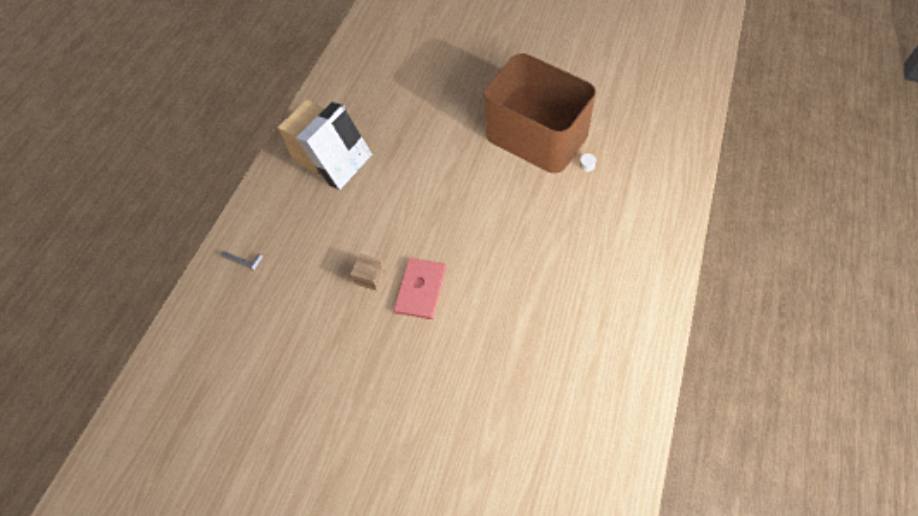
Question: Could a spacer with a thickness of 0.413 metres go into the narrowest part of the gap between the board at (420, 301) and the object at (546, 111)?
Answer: No

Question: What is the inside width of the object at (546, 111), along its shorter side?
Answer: 0.093 metres

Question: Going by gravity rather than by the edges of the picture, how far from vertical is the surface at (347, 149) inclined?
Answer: 18°

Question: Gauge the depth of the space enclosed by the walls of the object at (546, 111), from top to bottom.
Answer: 0.086 metres

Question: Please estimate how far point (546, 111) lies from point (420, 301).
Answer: 0.342 metres

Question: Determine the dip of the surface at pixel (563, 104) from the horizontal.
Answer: 89°

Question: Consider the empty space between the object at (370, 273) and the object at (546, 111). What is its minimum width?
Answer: 0.238 metres

